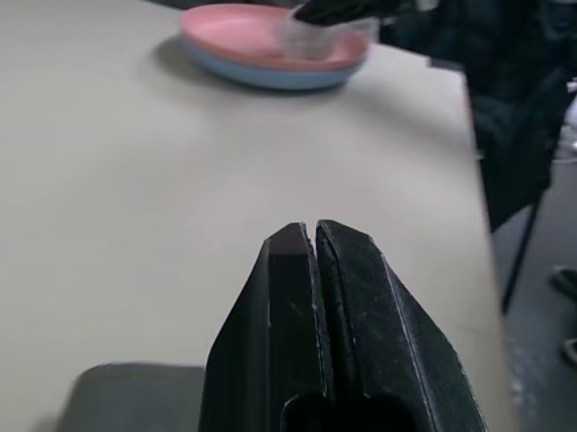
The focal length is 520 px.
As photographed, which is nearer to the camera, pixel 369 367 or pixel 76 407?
pixel 369 367

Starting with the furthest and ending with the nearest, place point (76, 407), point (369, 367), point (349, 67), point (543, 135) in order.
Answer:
point (543, 135) > point (349, 67) > point (76, 407) > point (369, 367)

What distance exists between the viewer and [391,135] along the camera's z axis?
16.53 inches

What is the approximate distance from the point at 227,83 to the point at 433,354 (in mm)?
423

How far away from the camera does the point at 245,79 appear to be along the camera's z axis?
44.9cm

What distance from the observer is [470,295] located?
0.288 m

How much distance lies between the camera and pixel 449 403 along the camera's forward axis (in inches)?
2.43

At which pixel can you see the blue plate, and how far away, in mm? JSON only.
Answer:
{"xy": [264, 76], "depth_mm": 443}

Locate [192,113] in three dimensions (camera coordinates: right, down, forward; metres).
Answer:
(-0.076, -0.082, 0.405)

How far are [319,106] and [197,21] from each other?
0.590 feet

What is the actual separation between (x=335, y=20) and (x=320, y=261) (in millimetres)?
401

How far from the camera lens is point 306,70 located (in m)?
0.446

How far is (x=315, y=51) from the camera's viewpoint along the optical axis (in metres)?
0.480

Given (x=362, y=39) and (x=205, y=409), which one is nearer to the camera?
(x=205, y=409)

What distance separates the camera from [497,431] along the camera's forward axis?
22.3 cm

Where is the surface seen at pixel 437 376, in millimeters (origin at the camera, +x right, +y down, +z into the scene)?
(18, 19, 64)

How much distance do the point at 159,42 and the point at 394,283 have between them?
0.506 m

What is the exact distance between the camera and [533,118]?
1027 millimetres
